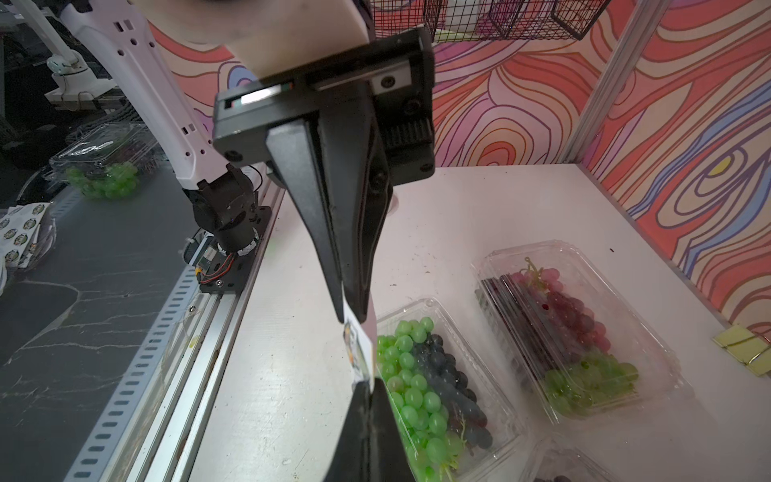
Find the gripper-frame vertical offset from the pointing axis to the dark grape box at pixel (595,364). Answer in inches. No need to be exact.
down by 7 in
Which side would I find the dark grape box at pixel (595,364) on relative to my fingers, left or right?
right
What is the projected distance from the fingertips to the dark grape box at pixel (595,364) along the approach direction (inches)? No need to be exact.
7 in
